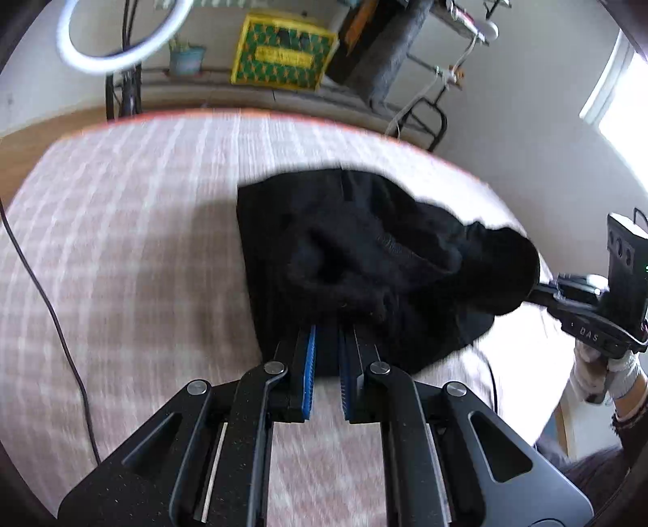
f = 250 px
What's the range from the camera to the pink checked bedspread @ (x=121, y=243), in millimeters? 178 mm from the camera.
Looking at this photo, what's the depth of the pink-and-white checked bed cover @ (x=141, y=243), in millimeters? Close to 187 mm.
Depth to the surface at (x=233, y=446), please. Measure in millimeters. Roughly 44 mm from the viewpoint.
